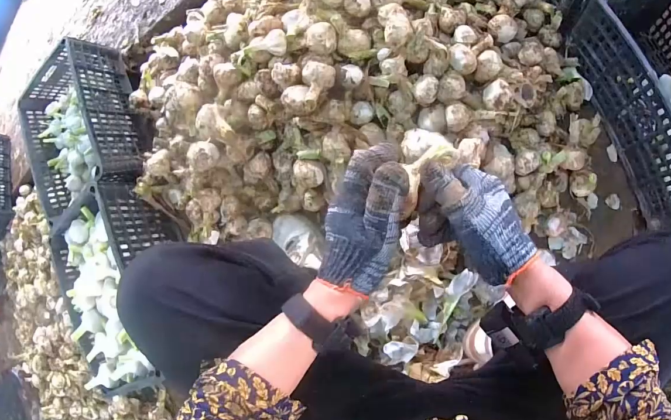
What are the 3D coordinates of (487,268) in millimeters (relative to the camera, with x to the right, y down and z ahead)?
(125, 46, 274)

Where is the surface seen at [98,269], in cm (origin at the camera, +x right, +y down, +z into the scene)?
(-50.7, 11.5, 64.0)

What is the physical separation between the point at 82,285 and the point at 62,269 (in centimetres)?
13.3

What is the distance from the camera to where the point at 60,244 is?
2.346 ft

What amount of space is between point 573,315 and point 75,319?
94.5cm

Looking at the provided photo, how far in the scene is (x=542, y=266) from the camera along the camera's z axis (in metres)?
0.257

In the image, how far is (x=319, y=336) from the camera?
11.68 inches

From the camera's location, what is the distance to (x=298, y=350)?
287 mm

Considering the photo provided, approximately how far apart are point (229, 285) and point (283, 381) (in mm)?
120

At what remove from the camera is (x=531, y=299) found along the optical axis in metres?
0.255

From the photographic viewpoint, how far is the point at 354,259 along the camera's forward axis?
0.298 meters

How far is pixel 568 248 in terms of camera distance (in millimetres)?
592

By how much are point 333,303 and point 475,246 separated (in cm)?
12.7

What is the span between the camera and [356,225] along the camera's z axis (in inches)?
11.72

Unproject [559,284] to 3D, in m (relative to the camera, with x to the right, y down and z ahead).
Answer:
(0.184, 0.058, 0.250)

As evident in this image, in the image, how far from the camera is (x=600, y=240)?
580 millimetres
